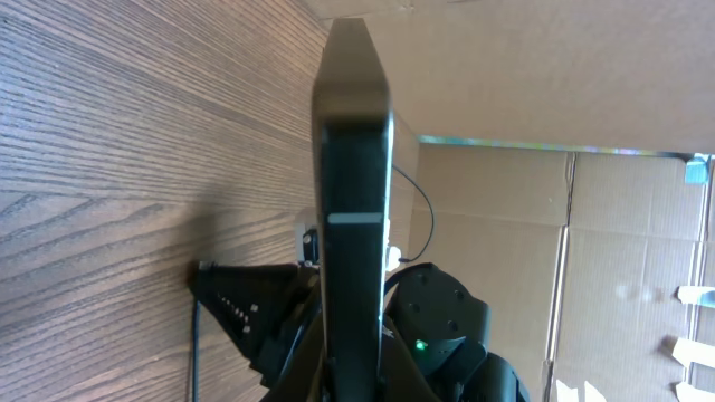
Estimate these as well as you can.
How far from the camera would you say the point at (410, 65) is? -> 0.602 m
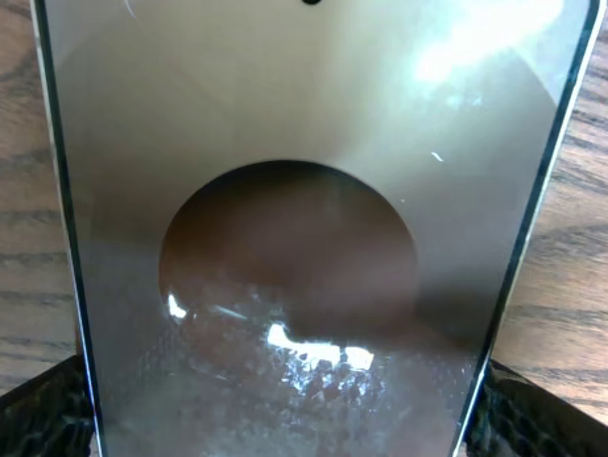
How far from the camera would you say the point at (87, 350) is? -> 0.087 m
